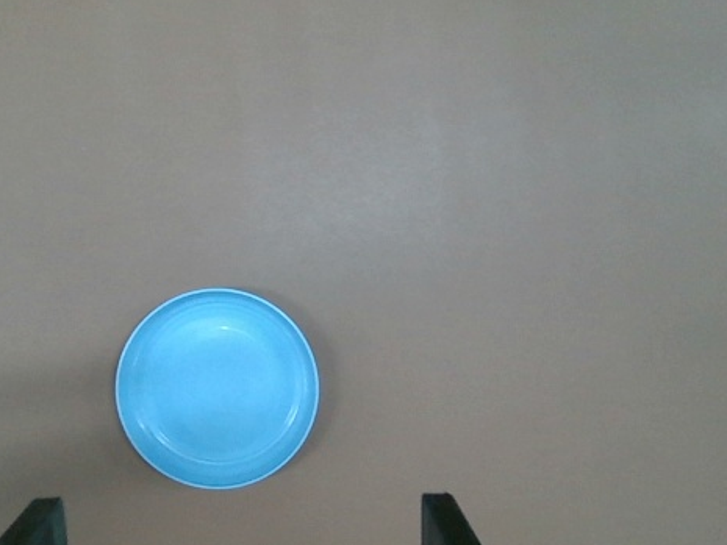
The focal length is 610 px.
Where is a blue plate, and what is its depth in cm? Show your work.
Position in the image: (216, 381)
Edges: (114, 388), (318, 388)
Size in pixels = 318 − 114 = 204 px
Real size ≈ 20.0 cm
Depth = focal length × real size ÷ size in pixels = 610 × 20.0 ÷ 204 = 59.8 cm
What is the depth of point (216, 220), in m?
0.607
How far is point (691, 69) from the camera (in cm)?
60.8
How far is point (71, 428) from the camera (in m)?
0.609
